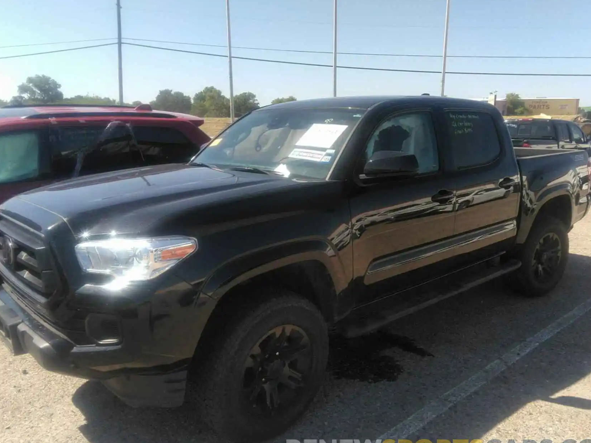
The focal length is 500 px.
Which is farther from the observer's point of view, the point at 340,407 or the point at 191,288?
the point at 340,407

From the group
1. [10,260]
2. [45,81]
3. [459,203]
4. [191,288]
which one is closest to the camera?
[191,288]

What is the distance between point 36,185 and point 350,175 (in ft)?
11.1

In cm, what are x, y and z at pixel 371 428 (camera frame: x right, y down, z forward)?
(45, 122, 296)

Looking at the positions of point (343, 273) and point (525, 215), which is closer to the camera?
point (343, 273)

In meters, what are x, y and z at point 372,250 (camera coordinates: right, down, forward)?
(0.49, 0.19, 3.24)

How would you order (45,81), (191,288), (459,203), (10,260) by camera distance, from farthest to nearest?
(45,81)
(459,203)
(10,260)
(191,288)

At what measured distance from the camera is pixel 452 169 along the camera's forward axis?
3865 mm

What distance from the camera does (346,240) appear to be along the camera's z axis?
120 inches

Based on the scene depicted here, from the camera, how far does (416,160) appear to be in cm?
322

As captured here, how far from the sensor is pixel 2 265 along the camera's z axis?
304 centimetres

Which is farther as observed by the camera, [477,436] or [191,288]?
[477,436]

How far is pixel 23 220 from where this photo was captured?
8.94ft

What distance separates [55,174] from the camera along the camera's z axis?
5.08 m

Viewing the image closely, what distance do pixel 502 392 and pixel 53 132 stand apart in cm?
471

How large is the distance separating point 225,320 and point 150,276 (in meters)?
0.48

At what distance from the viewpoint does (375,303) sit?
3.47 m

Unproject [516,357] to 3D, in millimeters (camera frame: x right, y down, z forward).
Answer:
(1676, 1030, 3818)

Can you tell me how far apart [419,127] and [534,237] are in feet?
6.04

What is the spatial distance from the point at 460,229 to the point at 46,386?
126 inches

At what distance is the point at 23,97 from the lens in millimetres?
35499

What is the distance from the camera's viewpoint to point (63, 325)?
7.91 ft

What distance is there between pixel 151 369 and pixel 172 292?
40cm
